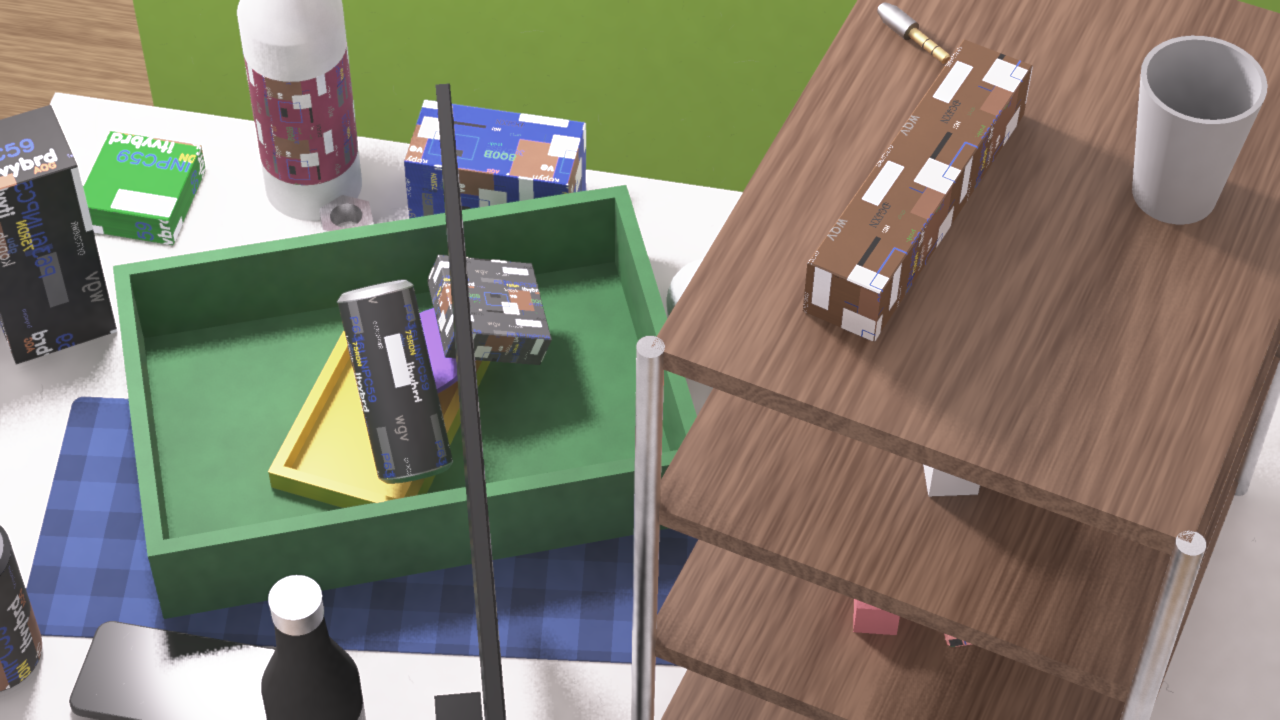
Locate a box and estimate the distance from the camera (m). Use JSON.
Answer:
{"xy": [143, 186], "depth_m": 1.898}

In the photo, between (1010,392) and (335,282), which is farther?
(335,282)

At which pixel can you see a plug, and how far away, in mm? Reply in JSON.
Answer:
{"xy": [909, 30], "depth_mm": 1421}

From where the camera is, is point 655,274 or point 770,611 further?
point 655,274

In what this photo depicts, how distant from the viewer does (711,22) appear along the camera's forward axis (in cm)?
207.6

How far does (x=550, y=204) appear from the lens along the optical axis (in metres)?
1.826

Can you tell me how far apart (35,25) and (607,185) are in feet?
5.386

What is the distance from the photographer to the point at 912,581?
4.455ft

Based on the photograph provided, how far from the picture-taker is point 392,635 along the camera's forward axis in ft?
5.499

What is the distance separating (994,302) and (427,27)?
95.4 centimetres

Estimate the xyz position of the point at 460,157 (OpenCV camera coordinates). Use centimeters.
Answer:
(-13.5, -15.2, 185.5)

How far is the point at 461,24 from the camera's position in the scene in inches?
83.95

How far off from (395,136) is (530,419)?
548 millimetres

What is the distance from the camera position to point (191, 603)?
167.6 centimetres

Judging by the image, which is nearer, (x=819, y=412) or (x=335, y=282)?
(x=819, y=412)

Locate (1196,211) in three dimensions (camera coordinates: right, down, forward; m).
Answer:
(0.299, -0.080, 1.331)

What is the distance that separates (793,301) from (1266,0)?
80.6 cm

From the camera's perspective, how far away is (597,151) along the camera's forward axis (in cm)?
222.3

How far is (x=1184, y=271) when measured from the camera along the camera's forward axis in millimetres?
1318
